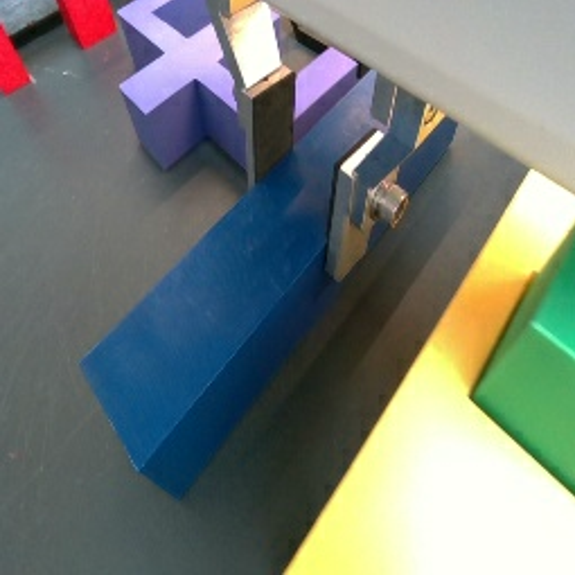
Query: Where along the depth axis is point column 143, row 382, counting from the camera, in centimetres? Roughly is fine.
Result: 12 centimetres
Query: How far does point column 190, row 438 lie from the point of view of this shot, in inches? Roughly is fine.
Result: 5 inches
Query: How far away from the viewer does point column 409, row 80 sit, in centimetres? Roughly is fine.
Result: 7 centimetres
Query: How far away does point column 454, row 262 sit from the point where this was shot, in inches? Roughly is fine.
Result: 7 inches
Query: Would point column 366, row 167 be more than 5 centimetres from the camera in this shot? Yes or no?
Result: Yes
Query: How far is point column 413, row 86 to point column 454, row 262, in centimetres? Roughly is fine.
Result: 12 centimetres
